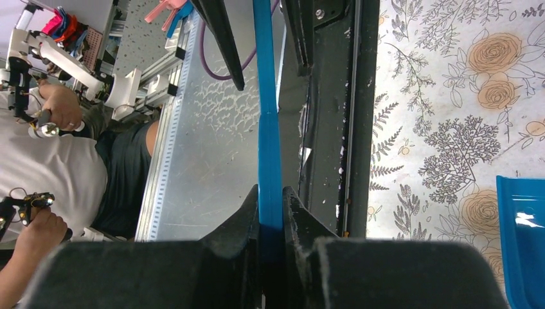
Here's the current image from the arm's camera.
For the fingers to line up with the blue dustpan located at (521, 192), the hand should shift 19.6 centimetres right.
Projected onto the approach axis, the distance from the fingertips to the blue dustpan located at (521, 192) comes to 3.7 centimetres.
